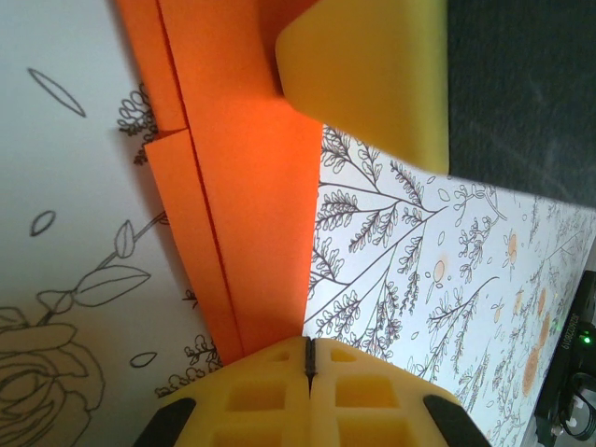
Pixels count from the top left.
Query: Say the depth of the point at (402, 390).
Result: Roughly 0.064 meters from the viewpoint.
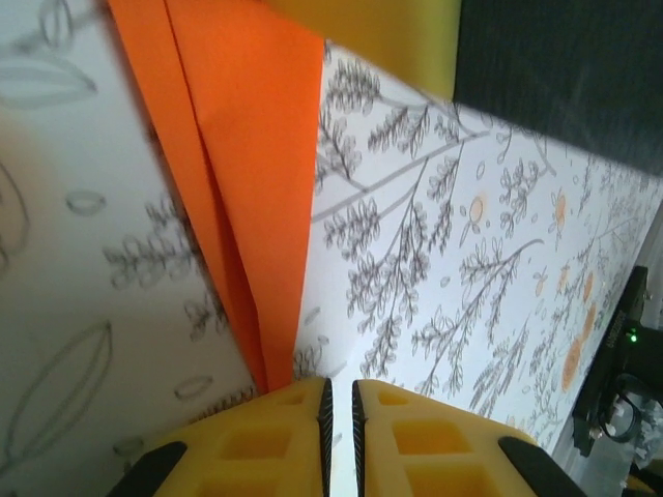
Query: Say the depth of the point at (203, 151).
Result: Roughly 0.066 meters from the viewpoint.
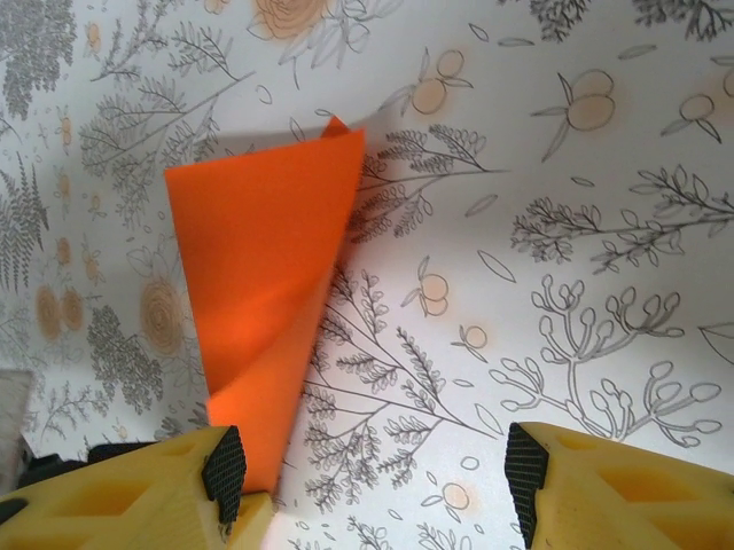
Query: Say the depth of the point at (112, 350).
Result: Roughly 0.271 meters from the viewpoint.
